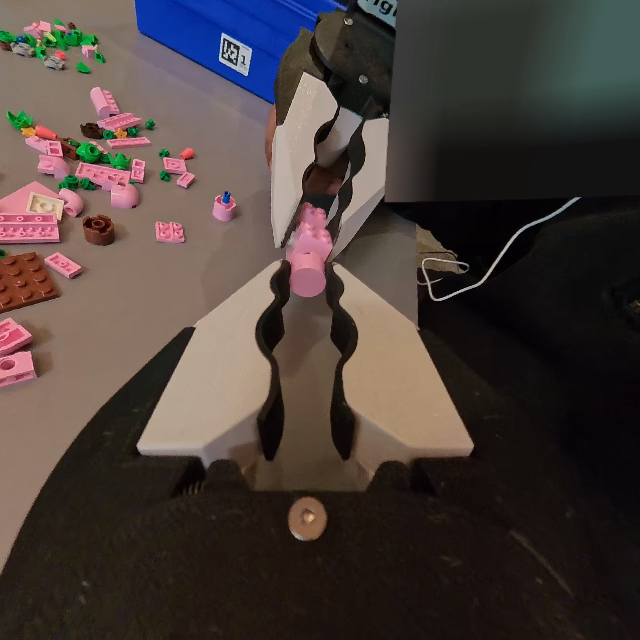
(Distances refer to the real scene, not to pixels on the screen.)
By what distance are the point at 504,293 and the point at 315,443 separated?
0.18 m

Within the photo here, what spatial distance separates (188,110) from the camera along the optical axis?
321 millimetres

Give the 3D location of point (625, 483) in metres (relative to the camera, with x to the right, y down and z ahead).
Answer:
(0.132, 0.069, 0.151)

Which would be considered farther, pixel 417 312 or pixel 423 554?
pixel 417 312

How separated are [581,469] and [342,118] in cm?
23.2

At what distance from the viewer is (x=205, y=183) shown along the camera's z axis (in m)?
0.26

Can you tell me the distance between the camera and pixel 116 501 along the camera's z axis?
0.189 ft

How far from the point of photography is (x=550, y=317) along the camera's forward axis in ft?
0.70

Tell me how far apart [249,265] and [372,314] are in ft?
0.50

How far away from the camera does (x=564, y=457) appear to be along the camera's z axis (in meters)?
0.17

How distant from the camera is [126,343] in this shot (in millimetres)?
168

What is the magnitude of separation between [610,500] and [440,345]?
0.432ft

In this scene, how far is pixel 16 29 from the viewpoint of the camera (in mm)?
288

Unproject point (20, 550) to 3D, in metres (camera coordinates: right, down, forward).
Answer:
(-0.046, 0.035, 0.052)

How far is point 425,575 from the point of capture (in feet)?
0.16

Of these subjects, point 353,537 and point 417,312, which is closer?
point 353,537

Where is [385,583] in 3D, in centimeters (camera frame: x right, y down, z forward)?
(0.9, 3.5, 4.7)

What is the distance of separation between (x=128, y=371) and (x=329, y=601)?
0.15 m

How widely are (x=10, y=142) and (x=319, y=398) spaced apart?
10.59 inches

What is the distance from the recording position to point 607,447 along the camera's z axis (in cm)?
16.3
